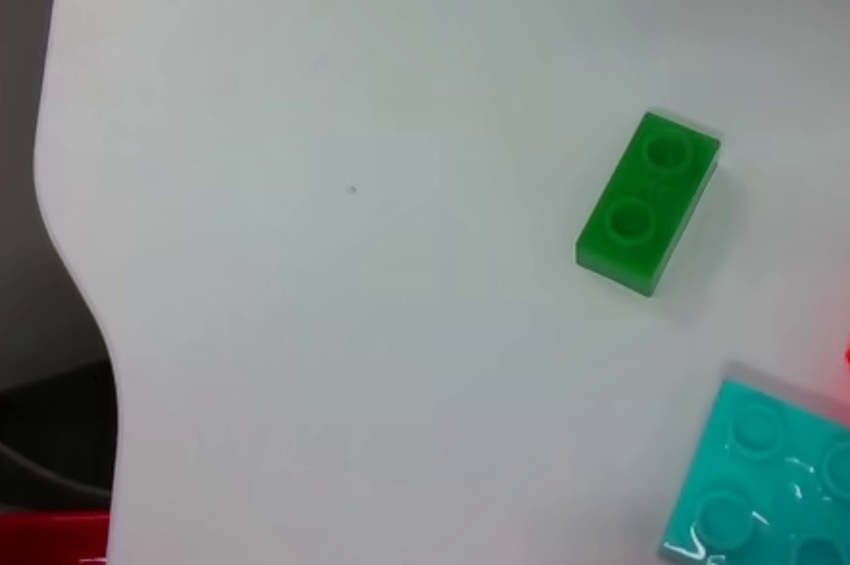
Tell me how long the flat green block at x=649, y=200 is, end to end. Report lengths in cm.
3.3
Straight-line distance, the flat green block at x=649, y=200 to the square teal block at x=785, y=492 in cm?
5.6
Tell me if the flat green block at x=649, y=200 would slide into a 4cm opening without touching the sides. Write 1 for yes and 0 for no.
1
